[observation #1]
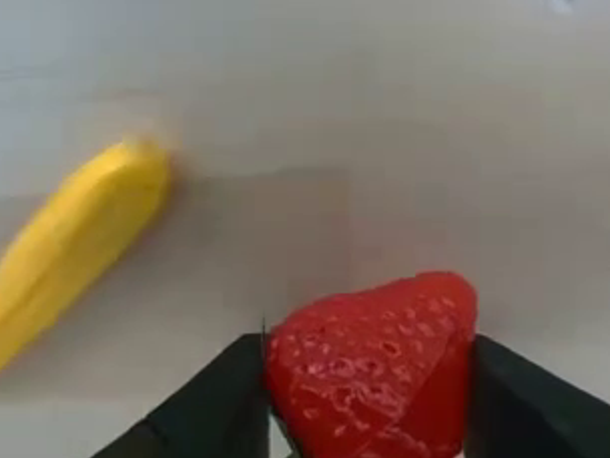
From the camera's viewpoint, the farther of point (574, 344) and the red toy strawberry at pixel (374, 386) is point (574, 344).
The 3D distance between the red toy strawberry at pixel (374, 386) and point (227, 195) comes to four centimetres.
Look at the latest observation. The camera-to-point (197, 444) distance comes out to seven centimetres.
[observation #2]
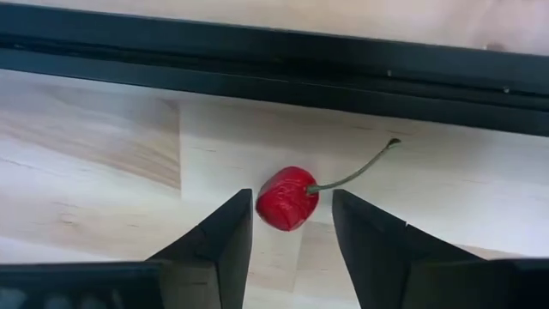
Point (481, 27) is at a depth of eight centimetres.
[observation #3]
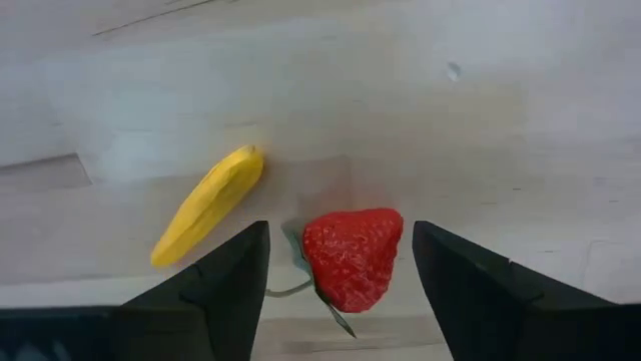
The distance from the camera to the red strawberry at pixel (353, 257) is ten centimetres.
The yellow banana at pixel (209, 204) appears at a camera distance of eleven centimetres.
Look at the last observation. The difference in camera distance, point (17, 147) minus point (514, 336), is six centimetres.
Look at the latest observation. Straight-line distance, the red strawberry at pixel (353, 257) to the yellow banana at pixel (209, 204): five centimetres.
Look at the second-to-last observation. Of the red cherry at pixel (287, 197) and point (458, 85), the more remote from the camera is the red cherry at pixel (287, 197).
